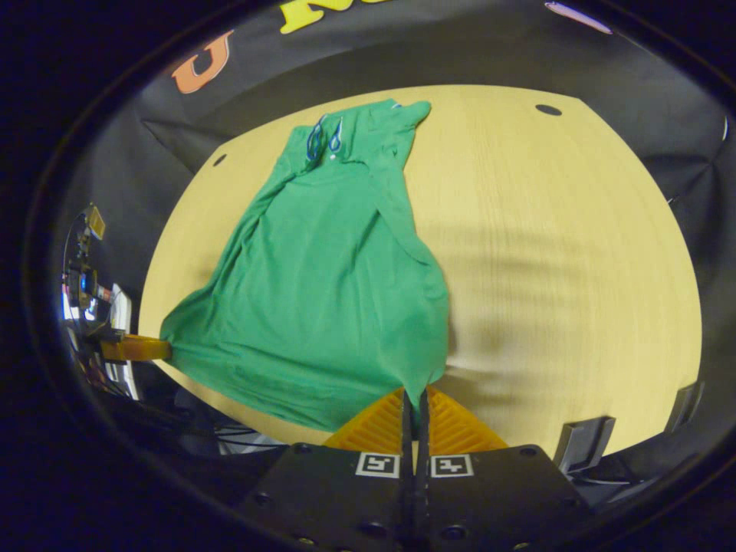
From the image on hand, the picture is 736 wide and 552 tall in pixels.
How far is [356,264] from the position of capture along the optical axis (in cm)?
24.9

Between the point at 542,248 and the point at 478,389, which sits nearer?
the point at 478,389

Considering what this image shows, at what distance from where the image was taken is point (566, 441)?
4.17 inches

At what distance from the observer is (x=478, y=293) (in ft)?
0.658

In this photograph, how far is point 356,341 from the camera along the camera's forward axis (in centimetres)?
21.7

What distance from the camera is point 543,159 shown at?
0.228m

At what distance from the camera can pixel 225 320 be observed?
0.278m

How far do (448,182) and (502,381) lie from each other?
0.247m

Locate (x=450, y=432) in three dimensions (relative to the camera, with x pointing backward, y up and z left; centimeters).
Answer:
(-8.2, -7.7, -3.2)

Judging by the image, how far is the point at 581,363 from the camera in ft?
0.462

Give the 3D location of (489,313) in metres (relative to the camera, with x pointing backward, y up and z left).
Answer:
(-0.190, -0.037, -0.104)

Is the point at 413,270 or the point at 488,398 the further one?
the point at 413,270

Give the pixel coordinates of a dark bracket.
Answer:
(581, 448)

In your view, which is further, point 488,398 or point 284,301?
point 284,301

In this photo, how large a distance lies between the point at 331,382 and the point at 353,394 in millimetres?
24

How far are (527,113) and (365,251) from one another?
16.12 inches

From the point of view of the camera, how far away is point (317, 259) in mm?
263

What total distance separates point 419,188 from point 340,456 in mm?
285
